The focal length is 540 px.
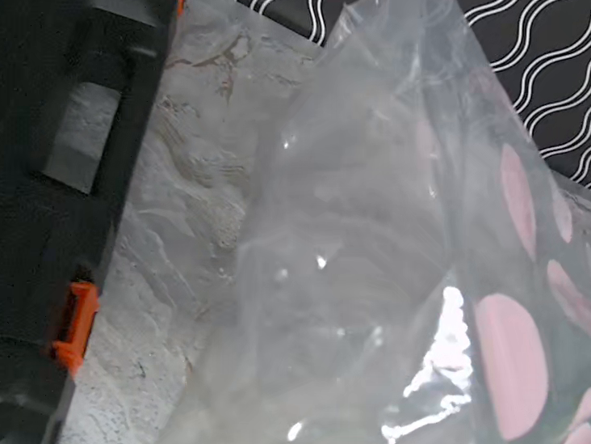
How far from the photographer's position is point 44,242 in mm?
244

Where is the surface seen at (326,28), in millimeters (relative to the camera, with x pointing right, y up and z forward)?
(30, 156, 504)

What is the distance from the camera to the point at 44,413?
216mm

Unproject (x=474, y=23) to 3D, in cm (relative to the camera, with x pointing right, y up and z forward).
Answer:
(15.6, 15.7, 48.2)

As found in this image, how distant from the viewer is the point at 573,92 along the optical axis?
521mm

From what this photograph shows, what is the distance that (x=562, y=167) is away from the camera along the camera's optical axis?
59.8cm

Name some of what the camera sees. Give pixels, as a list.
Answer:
- bag (362,337)

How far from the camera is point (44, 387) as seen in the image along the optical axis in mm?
219

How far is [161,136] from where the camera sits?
1.258 ft

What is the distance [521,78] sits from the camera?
20.46 inches

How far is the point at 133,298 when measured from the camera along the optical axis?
32.6 cm
